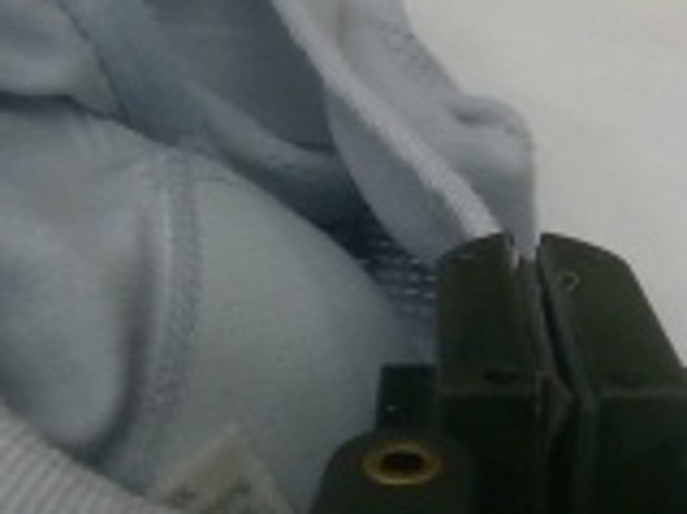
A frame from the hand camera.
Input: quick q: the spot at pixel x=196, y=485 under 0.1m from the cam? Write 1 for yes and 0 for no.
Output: 0
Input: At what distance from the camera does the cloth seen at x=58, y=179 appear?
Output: 0.159m or so.
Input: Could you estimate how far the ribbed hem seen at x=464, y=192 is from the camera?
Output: The camera is 0.149m from the ribbed hem seen at x=464, y=192.
